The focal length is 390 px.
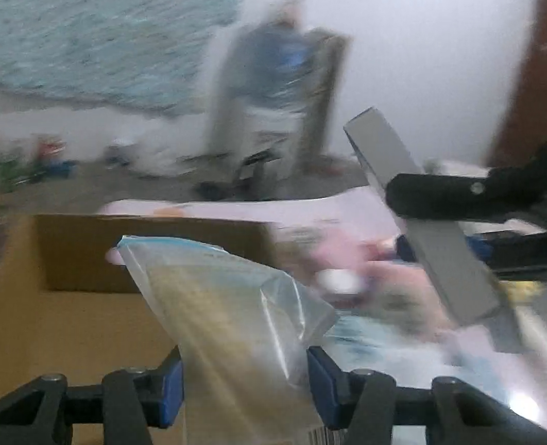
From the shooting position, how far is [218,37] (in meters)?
1.629

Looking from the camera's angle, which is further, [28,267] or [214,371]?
[28,267]

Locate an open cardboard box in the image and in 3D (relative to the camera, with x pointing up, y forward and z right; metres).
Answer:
[89, 260], at (-0.040, 0.397, -0.206)

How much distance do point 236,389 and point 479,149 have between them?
3023mm

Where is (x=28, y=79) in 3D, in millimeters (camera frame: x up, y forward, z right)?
(653, 1342, -1038)

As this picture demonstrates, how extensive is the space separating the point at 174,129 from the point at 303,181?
2.241ft

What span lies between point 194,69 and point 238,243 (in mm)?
1477

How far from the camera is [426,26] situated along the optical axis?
1.912 meters

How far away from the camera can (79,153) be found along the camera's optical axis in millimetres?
1652

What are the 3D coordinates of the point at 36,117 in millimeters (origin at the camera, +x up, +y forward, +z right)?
(507, 1461, -1057)

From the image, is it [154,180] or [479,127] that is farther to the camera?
[479,127]

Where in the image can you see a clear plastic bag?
(234,325)

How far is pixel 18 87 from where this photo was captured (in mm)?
1337

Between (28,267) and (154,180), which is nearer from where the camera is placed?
(28,267)

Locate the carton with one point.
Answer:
[424,221]

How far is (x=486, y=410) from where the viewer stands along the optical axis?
2.90 inches

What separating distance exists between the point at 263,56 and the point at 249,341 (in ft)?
5.445

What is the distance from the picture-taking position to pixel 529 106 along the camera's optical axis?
2.291m

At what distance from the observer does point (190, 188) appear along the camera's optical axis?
5.371 feet

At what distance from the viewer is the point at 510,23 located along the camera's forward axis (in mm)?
2089
